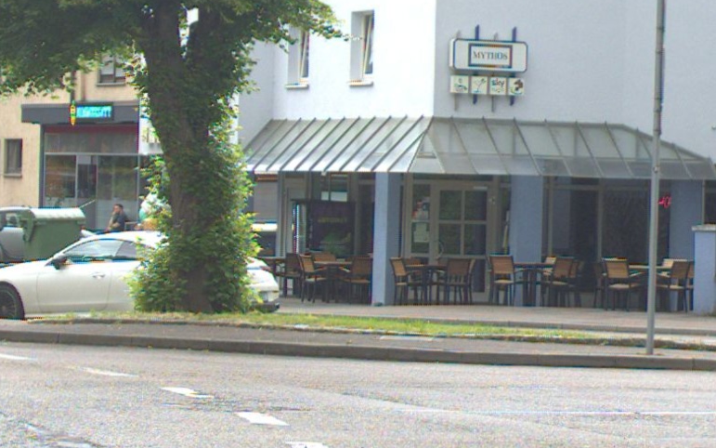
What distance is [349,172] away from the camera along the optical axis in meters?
67.1

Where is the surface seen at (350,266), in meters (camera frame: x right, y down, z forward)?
(-0.15, 0.79, 59.70)

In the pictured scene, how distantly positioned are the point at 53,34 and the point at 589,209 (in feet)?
93.2

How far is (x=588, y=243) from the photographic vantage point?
65.6 meters

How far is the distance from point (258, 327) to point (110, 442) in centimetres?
1655

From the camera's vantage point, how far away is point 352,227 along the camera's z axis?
63.2 m

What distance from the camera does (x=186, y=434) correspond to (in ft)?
66.6

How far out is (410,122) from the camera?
58.1m

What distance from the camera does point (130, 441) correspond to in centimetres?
1944

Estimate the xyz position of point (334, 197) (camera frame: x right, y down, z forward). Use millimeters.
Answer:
(-483, -548, 65547)

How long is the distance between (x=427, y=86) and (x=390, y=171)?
19.8 feet

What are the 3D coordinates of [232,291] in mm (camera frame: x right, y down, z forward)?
(-1525, 813, 38796)

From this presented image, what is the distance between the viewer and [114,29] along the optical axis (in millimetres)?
38274

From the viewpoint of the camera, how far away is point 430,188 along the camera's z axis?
2423 inches

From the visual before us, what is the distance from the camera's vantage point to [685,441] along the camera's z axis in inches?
852
